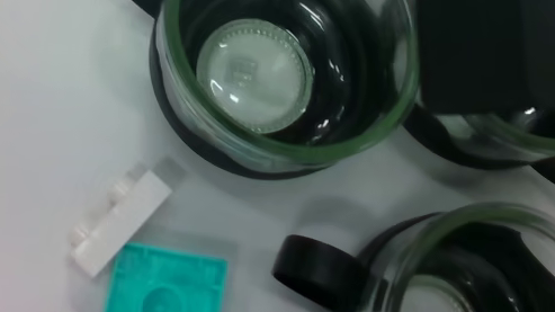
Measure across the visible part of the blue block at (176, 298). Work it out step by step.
Actual size ≈ 3.1 cm
Opposite edges: (110, 287), (220, 306)
Apparent size = √((220 - 110)² + (306 - 287)²) = 112 px
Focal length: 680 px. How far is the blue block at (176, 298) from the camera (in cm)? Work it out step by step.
Depth = focal length · actual size / apparent size = 680 · 3.1 / 112 = 18.8 cm
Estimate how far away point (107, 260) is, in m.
0.185
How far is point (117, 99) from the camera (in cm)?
21.2
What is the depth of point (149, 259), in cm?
19.3
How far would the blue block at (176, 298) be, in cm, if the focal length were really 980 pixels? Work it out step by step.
Depth = focal length · actual size / apparent size = 980 · 3.1 / 112 = 27.1 cm
